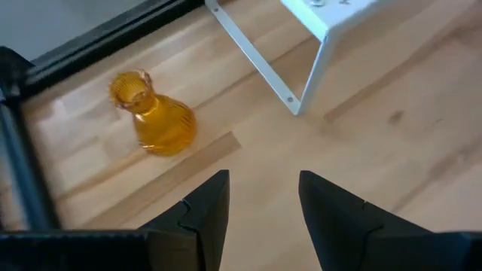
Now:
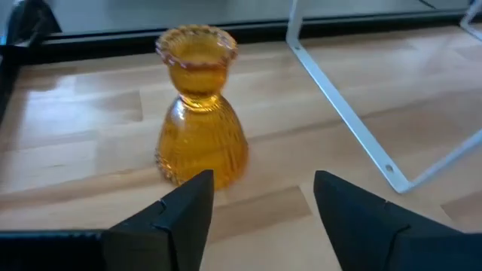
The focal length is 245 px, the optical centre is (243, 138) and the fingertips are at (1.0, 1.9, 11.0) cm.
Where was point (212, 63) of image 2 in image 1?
[143, 90]
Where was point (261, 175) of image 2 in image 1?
[207, 131]
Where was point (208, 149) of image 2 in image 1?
[167, 128]
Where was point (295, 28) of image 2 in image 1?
out of view
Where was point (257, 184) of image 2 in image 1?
[205, 137]
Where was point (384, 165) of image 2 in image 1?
[286, 98]
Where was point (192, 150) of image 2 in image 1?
[158, 132]
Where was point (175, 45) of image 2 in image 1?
[118, 92]
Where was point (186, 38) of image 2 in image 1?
[121, 81]
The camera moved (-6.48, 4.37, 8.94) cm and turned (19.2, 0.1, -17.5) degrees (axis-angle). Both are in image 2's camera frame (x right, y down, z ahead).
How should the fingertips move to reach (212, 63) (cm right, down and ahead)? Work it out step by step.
Match in image 1: (143, 90)
Lens distortion: small
Corrected for the turn = (143, 90) rotated by (-19.2, -0.1, 17.5) degrees = (152, 144)
Shift in y = 144 − 63 = 81 px
Pixels from centre = 144 − 138 = 6 px
Depth = (focal length × move down − pixels from centre × move ahead) ÷ shift = (245 × 4.37 − 6 × 8.94) ÷ 81 = (1070.65 − 53.64) ÷ 81 = 1017.01 ÷ 81 = 12.6 cm
Right of the camera = (x − centre x) × depth ÷ focal length = (212 − 243) × 12.6 ÷ 245 = -1.6 cm
Down from the camera = (y − centre y) × depth ÷ focal length = (63 − 138) × 12.6 ÷ 245 = -3.9 cm
From the fingertips = (right, down, depth) − fingertips = (-1.6, -3.9, 12.6) − (1.0, 1.9, 11.0) = (-2.6, -5.8, 1.6) cm
If I closed now, would that point be between the fingertips? no
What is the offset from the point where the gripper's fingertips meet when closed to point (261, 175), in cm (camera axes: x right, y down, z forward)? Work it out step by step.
Match in image 1: (207, 131)
Lens distortion: small
Corrected for the turn = (207, 131) rotated by (-19.2, -0.1, 17.5) degrees = (196, 203)
Shift in x = 196 − 261 = -65 px
Pixels from centre = 196 − 243 = -47 px
Depth = (focal length × move right − pixels from centre × move ahead) ÷ shift = (245 × (-6.48) − (-47) × 8.94) ÷ (-65) = (-1587.6 − (-420.18)) ÷ (-65) = -1167.42 ÷ (-65) = 18.0 cm
Right of the camera = (x − centre x) × depth ÷ focal length = (261 − 243) × 18.0 ÷ 245 = 1.3 cm
Down from the camera = (y − centre y) × depth ÷ focal length = (175 − 138) × 18.0 ÷ 245 = 2.7 cm
From the fingertips = (right, down, depth) − fingertips = (1.3, 2.7, 18.0) − (1.0, 1.9, 11.0) = (0.3, 0.8, 7.0) cm
If I closed now, would that point be between the fingertips? no
